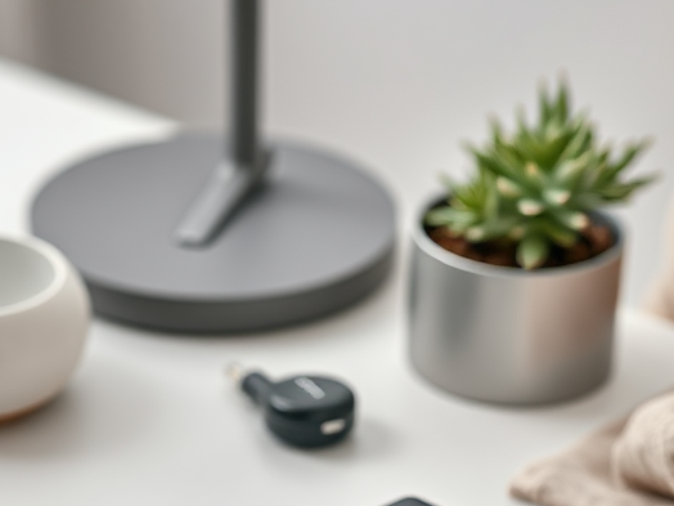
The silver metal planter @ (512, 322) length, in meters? 0.090 m
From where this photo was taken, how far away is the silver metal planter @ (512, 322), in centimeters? 99.8 cm
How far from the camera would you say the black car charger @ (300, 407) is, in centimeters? 97.7 cm
